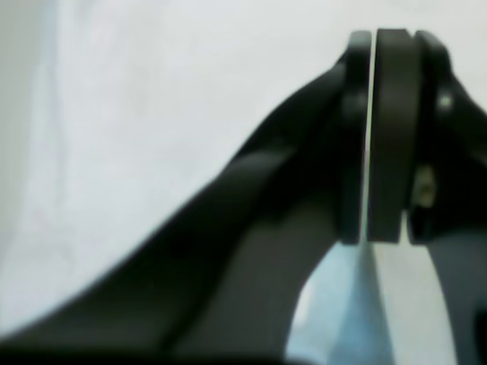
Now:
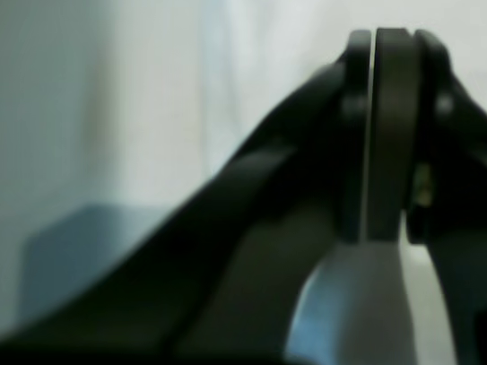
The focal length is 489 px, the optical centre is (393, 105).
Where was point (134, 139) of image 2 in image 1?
[3, 149]
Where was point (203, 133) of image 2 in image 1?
[65, 136]
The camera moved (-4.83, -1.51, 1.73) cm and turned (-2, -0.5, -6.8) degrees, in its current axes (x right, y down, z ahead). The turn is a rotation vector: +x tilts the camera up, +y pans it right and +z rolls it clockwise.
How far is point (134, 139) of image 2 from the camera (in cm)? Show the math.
Match in image 1: (3, 149)
Lens distortion: small
Corrected for the turn = (3, 149) rotated by (2, 0.5, 6.8) degrees = (9, 86)
Disparity in x = 9 - 134 = -125 px
Pixels from centre = 9 - 393 = -384 px
Depth = (focal length * move right - pixels from centre * move ahead) / disparity = (489 * (-4.83) - (-384) * 1.73) / (-125) = (-2361.87 - (-664.32)) / (-125) = -1697.55 / (-125) = 13.6 cm
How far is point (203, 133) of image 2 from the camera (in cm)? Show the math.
Match in image 1: (65, 136)
Lens distortion: small
Corrected for the turn = (65, 136) rotated by (2, 0.5, 6.8) degrees = (71, 80)
Disparity in x = 71 - 203 = -132 px
Pixels from centre = 71 - 393 = -322 px
Depth = (focal length * move right - pixels from centre * move ahead) / disparity = (489 * (-4.83) - (-322) * 1.73) / (-132) = (-2361.87 - (-557.06)) / (-132) = -1804.81 / (-132) = 13.7 cm
